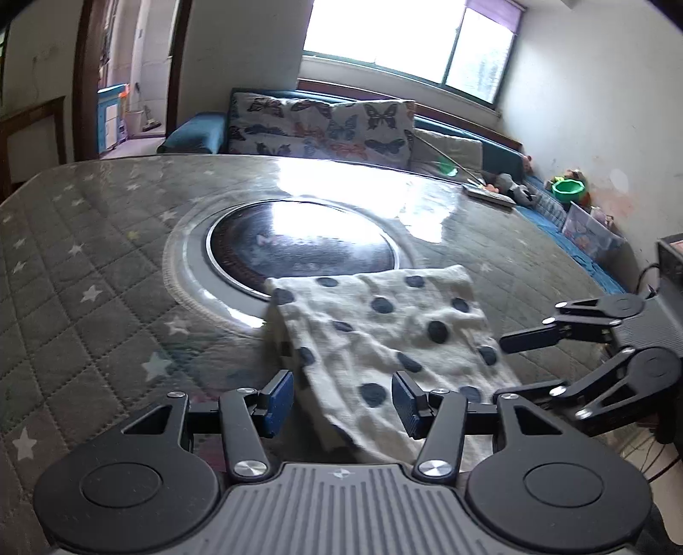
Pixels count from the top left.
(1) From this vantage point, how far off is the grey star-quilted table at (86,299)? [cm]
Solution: About 22.5 centimeters
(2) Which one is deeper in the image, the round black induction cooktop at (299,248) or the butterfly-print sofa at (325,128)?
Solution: The butterfly-print sofa
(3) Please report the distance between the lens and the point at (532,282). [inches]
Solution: About 17.3 inches
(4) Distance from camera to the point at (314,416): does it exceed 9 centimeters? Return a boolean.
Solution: True
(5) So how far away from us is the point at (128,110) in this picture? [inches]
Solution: About 102.7 inches
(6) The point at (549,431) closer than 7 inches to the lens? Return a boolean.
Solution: True
